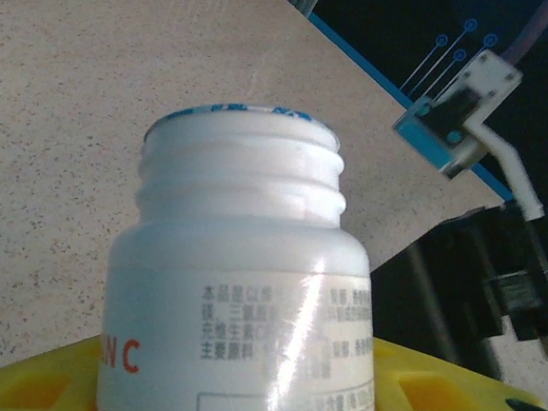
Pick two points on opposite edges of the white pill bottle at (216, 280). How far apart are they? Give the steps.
Physical span ≈ 4.2 cm
Opposite edges: (108, 280), (368, 280)
Span in the image = 368 - 108 = 260 px
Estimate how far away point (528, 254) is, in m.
0.157
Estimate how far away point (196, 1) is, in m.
0.590
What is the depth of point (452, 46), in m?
0.627
